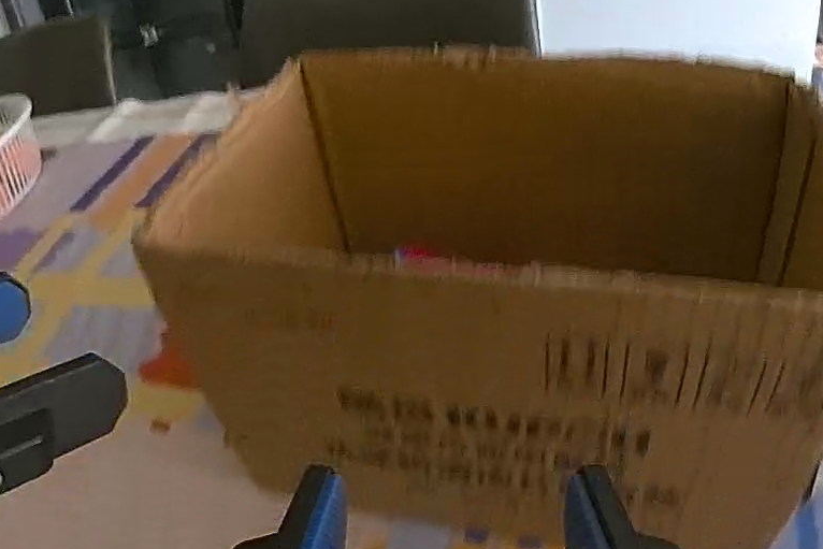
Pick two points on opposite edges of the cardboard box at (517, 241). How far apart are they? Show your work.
Physical size ~ 19.7 cm
Endpoints: (483, 527), (540, 58)
Apparent size = sqrt((540 - 483)**2 + (527 - 58)**2) = 472 px
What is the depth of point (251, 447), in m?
0.27
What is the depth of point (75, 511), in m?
0.29
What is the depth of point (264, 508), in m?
0.29
